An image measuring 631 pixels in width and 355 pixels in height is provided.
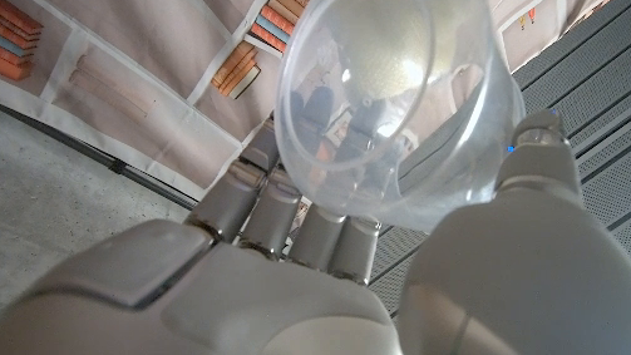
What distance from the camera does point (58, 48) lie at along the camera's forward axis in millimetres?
553

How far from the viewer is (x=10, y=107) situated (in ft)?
1.887

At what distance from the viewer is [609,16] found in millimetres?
1471

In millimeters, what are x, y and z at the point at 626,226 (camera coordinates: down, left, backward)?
(189, -1301, -1064)

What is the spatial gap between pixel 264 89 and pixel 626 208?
1.529 metres

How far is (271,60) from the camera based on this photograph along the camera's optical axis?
636 millimetres

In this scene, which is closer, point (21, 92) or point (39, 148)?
point (21, 92)

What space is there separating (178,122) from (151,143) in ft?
0.275

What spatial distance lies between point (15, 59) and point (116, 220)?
327 millimetres

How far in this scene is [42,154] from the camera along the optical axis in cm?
63.9

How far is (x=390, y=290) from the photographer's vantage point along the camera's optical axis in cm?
139.6

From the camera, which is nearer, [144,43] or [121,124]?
[144,43]

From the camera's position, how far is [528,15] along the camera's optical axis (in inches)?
28.27

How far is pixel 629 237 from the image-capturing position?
41.19 inches

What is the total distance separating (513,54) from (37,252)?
1.173 meters

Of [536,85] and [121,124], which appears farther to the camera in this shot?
[536,85]

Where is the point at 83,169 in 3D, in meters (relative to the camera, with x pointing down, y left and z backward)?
(-0.013, 0.529, -0.683)
